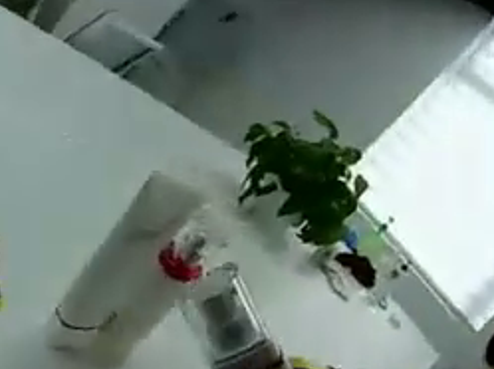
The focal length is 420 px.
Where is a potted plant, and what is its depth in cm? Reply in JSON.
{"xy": [312, 171], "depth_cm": 107.0}
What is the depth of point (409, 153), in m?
2.58
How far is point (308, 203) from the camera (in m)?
1.07
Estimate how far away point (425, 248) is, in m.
2.42
